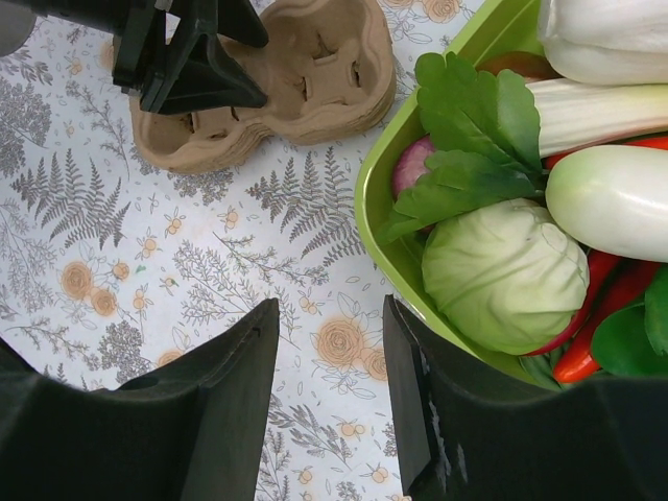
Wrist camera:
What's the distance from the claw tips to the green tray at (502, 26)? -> about 24.4cm
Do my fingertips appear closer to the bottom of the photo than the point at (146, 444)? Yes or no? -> no
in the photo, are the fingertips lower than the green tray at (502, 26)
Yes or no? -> yes
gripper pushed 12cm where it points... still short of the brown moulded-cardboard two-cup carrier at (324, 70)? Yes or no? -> yes
